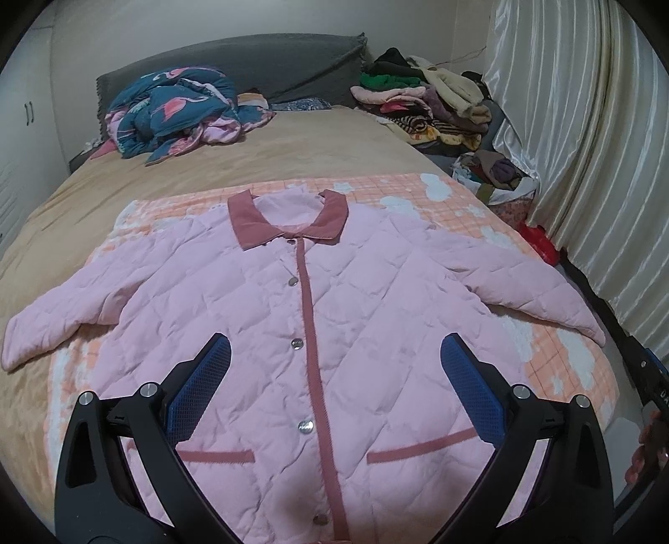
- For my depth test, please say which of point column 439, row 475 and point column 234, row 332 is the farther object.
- point column 234, row 332
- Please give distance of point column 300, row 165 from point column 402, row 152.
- 0.418 m
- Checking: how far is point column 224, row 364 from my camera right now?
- 0.102 m
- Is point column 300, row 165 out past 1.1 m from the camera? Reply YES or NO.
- NO
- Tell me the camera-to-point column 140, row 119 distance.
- 0.846 m
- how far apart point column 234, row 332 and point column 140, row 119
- 1.290 m
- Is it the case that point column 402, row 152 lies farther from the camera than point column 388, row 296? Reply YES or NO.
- YES
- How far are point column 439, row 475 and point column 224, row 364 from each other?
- 0.227 m
